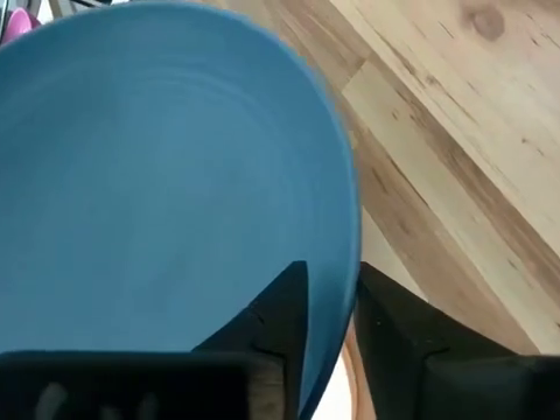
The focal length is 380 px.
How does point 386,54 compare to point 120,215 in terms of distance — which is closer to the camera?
point 120,215

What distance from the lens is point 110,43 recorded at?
159mm

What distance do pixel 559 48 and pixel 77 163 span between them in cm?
27.3

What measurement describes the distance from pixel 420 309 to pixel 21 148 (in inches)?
7.09

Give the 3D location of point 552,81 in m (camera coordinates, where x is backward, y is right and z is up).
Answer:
(-0.220, 0.166, 0.079)

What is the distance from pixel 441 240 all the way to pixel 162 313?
203 mm

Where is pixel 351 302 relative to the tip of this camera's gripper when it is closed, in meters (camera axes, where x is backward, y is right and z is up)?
(0.018, 0.002, -0.003)

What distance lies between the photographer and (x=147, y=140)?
0.540ft

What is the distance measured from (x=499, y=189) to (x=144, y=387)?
260 millimetres

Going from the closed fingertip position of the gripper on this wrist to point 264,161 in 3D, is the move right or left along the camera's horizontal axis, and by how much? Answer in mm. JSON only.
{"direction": "left", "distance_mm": 22}

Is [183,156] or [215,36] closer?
[215,36]

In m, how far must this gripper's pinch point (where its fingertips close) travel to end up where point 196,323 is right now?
0.060

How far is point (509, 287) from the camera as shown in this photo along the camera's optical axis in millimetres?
235

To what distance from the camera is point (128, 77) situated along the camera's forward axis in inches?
6.45

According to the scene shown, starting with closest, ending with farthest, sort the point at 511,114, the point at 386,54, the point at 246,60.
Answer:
the point at 246,60
the point at 511,114
the point at 386,54

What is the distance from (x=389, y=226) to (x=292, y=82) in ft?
0.668

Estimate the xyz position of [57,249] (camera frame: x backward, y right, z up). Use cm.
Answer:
(-16.5, -9.5, -1.7)

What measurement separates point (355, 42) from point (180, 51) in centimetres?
22.0

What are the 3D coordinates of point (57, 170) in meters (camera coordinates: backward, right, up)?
(-0.172, -0.098, 0.017)

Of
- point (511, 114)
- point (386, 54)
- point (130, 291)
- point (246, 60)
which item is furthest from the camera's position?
point (386, 54)

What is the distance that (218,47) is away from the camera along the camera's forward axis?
0.458 feet

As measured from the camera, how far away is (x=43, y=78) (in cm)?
16.8

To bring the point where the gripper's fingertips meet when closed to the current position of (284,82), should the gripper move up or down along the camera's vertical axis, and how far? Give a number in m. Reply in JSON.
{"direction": "up", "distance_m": 0.062}

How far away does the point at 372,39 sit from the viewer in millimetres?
312

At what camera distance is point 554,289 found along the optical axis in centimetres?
21.7

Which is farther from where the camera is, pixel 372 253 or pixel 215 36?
pixel 372 253

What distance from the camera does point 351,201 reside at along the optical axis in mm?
98
